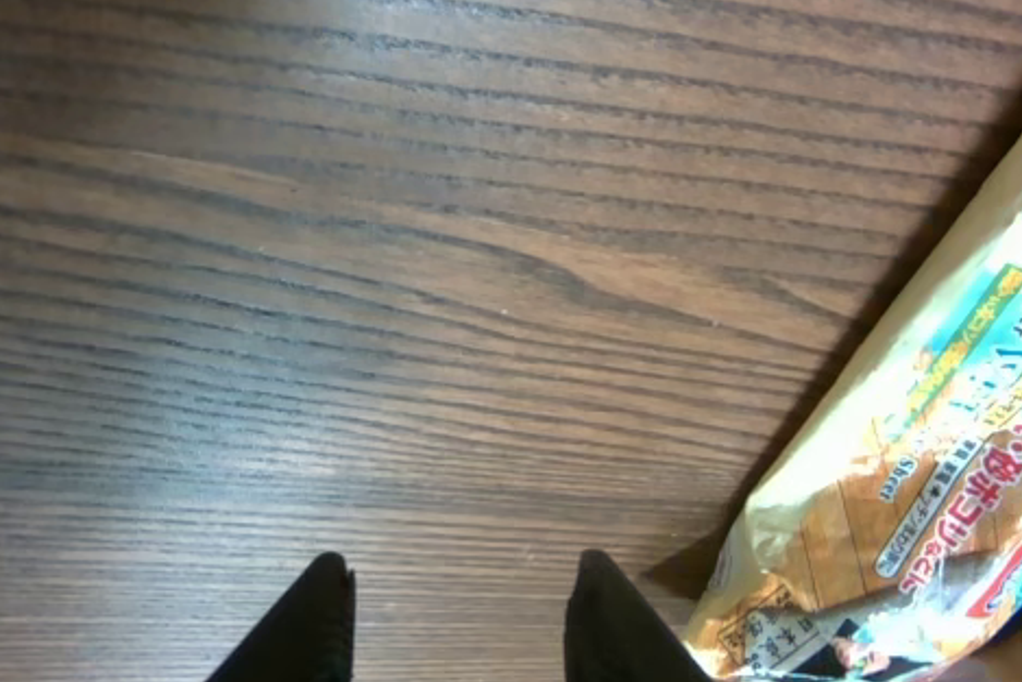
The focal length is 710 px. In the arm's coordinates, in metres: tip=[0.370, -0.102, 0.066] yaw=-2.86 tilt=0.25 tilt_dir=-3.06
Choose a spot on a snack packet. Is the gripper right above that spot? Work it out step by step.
Snack packet: pixel (946, 465)
Where the gripper would land: (363, 331)
Offset right in the image ≈ 0.159 m
Offset up in the image ≈ -0.050 m
Image right, in the arm's axes = (cos(yaw), sin(yaw)) = (cos(-2.86), sin(-2.86)) = (-0.961, -0.278)
Image up, in the arm's axes = (-sin(yaw), cos(yaw)) = (0.278, -0.961)
Move = offset right × image right + offset up × image up = 0.159 × (-0.961, -0.278) + (-0.050) × (0.278, -0.961) = (-0.167, 0.004) m
Goal = tip + move = (0.370, -0.102) + (-0.167, 0.004) = (0.203, -0.098) m
Distance to move = √((-0.167)² + 0.004²) = 0.167 m
Lined up (within 0.02 m)? 0.167 ≥ 0.02, so no
